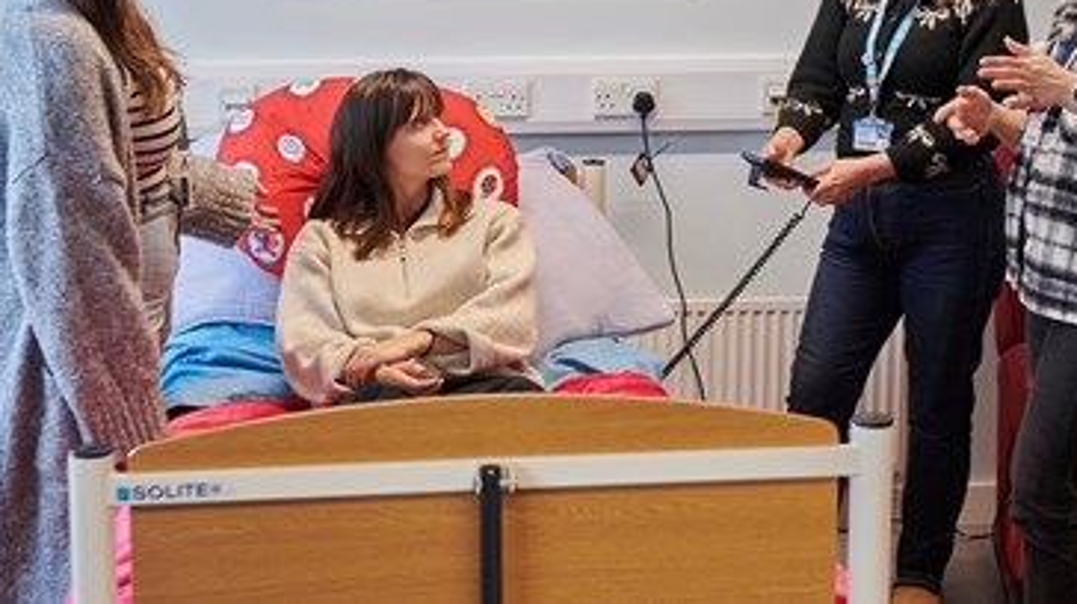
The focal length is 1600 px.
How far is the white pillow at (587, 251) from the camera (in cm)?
285.5
